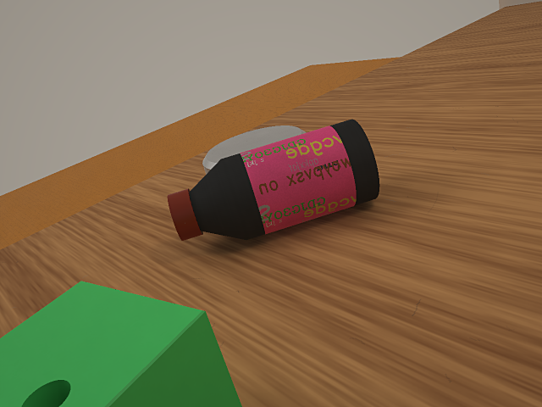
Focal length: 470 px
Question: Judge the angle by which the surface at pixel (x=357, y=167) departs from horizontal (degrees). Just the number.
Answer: 76

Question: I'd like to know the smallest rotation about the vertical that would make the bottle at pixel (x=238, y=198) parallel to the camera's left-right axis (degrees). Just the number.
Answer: 11

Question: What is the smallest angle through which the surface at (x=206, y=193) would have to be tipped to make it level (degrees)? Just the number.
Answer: 49

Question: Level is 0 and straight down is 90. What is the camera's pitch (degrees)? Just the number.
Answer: 24

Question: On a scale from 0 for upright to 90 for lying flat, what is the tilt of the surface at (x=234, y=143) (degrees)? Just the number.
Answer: 90

